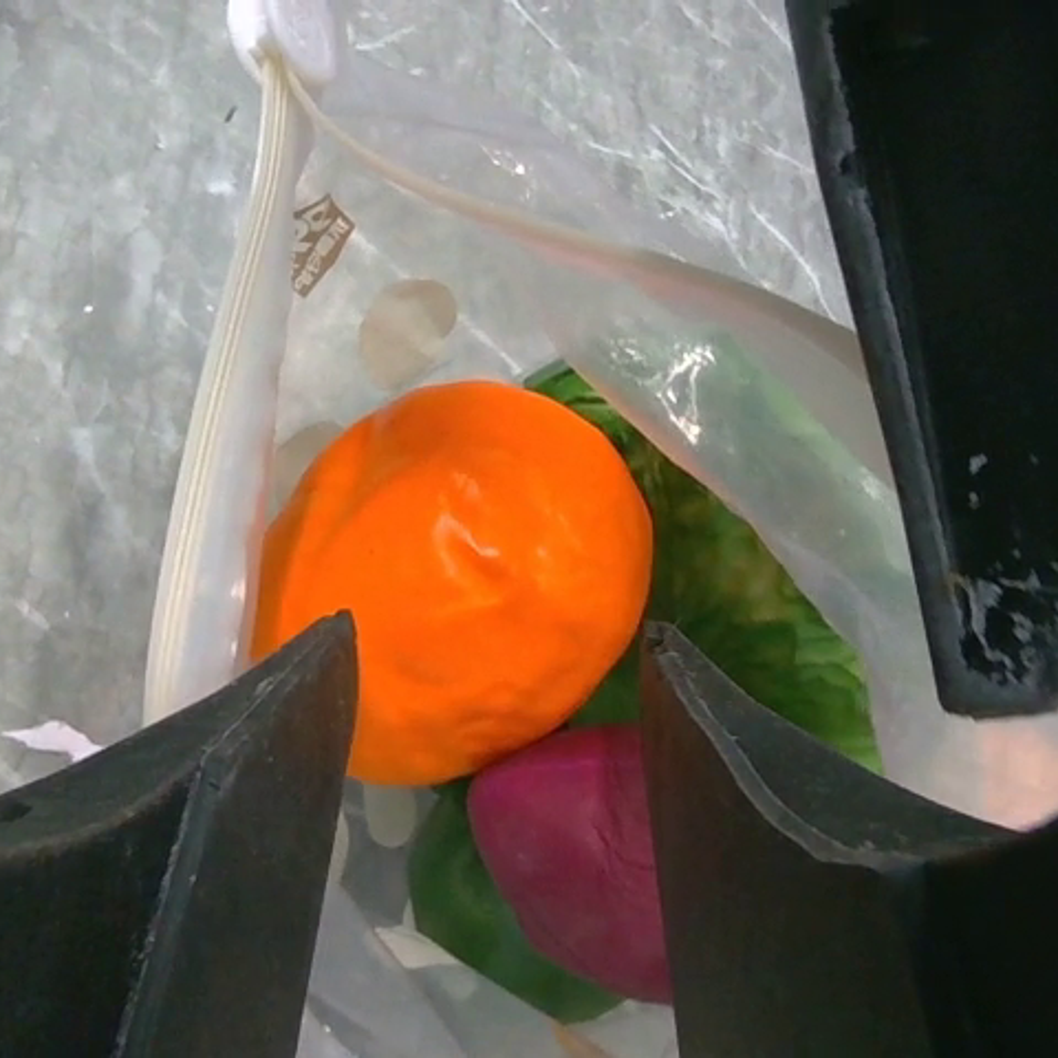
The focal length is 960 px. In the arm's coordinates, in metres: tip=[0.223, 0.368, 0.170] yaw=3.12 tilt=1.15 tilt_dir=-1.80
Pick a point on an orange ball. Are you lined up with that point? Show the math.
Orange ball: at (459, 552)
Going straight down, the gripper lands at: (438, 657)
Gap right in the image: about 0.002 m
Gap up in the image: about 0.018 m
Image right, in the arm's axes = (cos(yaw), sin(yaw)) = (cos(3.12), sin(3.12)) = (-1.000, 0.022)
Image up, in the arm's axes = (-sin(yaw), cos(yaw)) = (-0.022, -1.000)
Move = gap right * image right + gap up * image up = 0.002 * (-1.000, 0.022) + 0.018 * (-0.022, -1.000) = (-0.002, -0.018) m
New position = tip + move = (0.223, 0.368) + (-0.002, -0.018) = (0.221, 0.350) m
Length of the move = sqrt((-0.002)^2 + (-0.018)^2) = 0.018 m
Lined up (within 0.02 m)? 0.018 < 0.02, so yes
